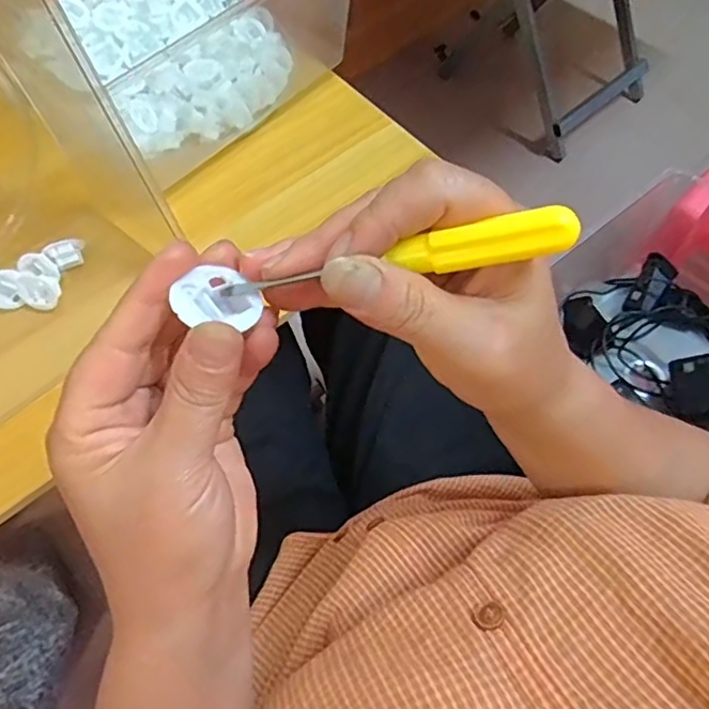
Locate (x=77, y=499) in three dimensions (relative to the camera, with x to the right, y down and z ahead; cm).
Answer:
(-9.8, 5.1, 23.5)

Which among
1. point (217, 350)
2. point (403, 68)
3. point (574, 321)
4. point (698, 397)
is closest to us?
point (217, 350)

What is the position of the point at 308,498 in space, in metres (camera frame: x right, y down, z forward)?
(-0.038, 0.119, 0.542)

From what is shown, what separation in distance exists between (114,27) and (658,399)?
0.706 meters

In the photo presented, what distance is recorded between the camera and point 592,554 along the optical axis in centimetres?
28.3

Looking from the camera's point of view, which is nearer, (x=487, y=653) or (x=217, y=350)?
(x=217, y=350)

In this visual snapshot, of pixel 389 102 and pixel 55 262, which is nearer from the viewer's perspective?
pixel 55 262

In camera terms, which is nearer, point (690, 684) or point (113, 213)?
point (690, 684)

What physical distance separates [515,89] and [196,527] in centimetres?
148.0

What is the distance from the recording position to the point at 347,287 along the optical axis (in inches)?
8.00

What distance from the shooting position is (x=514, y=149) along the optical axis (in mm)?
1420

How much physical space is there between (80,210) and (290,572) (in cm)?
36.2

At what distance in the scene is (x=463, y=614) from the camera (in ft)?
0.923

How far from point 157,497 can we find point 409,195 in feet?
0.433

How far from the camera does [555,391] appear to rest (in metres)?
0.246

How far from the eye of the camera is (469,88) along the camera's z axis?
1564mm

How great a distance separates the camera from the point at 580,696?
0.801 feet

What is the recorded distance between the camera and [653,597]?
0.833 feet

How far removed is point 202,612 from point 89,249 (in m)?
0.402

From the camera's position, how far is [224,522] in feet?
0.795

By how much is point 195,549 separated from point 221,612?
0.144 feet

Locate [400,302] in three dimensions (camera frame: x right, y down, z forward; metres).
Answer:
(0.015, -0.018, 0.208)

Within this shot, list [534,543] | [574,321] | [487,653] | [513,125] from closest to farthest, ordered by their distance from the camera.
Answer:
[487,653] < [534,543] < [574,321] < [513,125]
